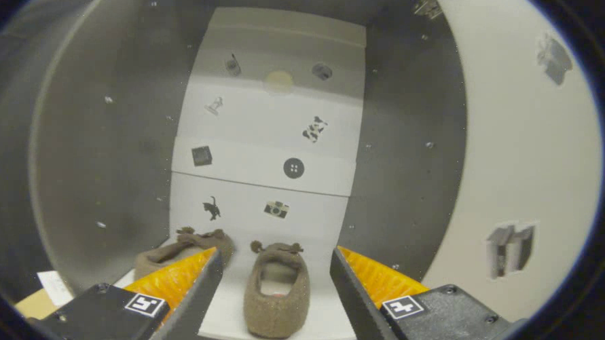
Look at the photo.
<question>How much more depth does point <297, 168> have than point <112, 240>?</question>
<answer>Around 8.5 inches</answer>
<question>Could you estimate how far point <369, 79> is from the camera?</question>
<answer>Around 15.1 inches</answer>
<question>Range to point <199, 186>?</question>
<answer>Around 14.8 inches</answer>
